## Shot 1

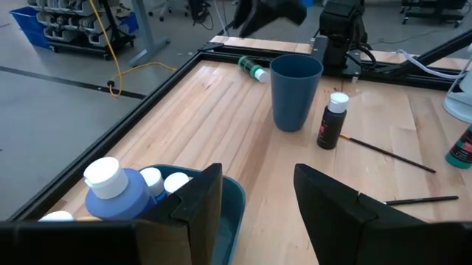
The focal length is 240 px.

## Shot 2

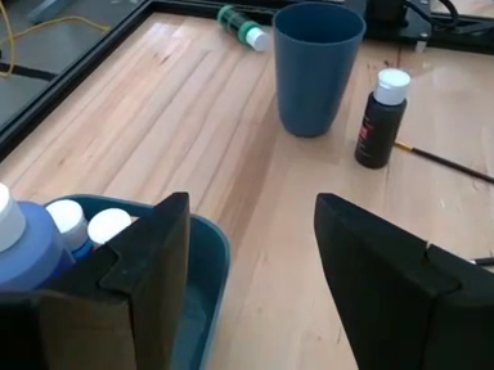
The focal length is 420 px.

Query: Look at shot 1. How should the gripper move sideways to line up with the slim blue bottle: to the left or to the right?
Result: left
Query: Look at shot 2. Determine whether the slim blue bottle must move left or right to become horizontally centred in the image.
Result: right
